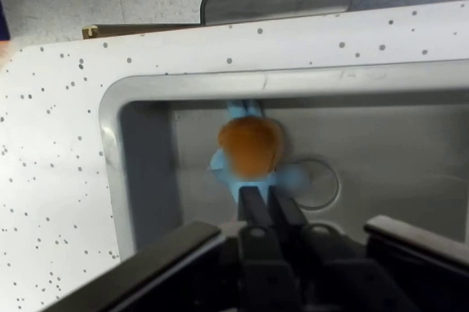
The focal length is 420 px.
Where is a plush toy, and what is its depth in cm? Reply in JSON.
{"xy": [247, 156], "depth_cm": 27.5}
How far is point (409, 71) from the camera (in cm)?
20.4
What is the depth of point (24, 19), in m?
0.902
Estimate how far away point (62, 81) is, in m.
0.277
